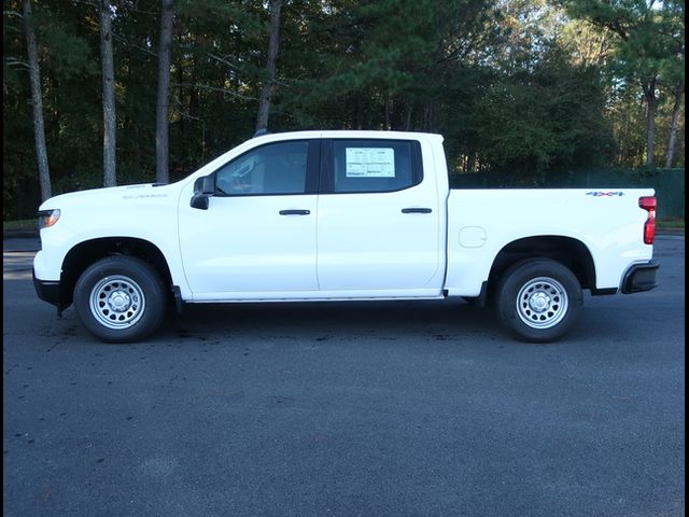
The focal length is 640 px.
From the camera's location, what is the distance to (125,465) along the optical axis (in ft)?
12.1

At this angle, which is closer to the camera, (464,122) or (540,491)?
(540,491)

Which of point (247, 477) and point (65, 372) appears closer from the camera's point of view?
point (247, 477)

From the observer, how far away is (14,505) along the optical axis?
10.7ft

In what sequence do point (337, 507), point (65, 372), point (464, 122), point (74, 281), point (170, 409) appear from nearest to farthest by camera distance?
point (337, 507) < point (170, 409) < point (65, 372) < point (74, 281) < point (464, 122)

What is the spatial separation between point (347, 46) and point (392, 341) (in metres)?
19.7

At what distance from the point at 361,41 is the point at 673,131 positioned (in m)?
18.2

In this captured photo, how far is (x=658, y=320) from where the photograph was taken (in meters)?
7.43

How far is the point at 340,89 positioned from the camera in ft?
66.2

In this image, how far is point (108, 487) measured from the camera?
135 inches

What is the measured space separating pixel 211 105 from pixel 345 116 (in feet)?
20.4

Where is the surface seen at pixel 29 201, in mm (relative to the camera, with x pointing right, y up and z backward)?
(-13915, 2498, -28297)

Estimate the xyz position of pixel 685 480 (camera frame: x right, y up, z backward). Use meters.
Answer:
(1.87, -1.22, -3.51)

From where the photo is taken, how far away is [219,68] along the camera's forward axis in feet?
87.4

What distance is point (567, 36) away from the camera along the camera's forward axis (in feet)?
126

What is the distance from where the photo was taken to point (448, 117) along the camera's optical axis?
29391 millimetres

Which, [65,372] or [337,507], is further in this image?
[65,372]

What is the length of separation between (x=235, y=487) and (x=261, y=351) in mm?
2608

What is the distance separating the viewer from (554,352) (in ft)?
19.9

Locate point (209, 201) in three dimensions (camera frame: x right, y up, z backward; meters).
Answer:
(-1.28, 0.54, -6.08)

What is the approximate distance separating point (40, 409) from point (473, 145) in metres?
27.0

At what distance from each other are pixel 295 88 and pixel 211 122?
31.1 ft

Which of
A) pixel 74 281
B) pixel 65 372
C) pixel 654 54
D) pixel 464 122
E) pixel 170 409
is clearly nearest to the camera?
pixel 170 409
